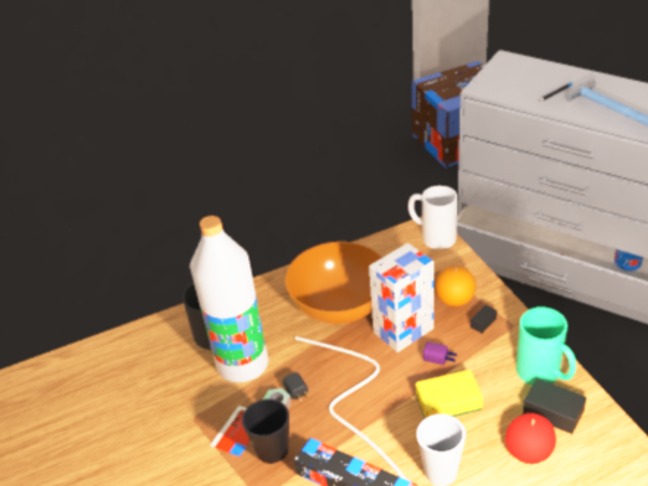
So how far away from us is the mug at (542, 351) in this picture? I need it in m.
1.31 m, roughly.
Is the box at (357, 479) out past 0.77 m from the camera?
yes
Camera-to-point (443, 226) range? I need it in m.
Roughly 1.61 m.
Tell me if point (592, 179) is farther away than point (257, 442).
yes
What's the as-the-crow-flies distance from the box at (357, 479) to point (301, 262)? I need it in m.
approx 0.47 m
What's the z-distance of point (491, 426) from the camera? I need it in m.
Point (491, 426) sits about 1.31 m away.
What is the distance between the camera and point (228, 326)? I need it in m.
Point (228, 326) sits about 1.35 m away.
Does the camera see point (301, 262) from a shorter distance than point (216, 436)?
no
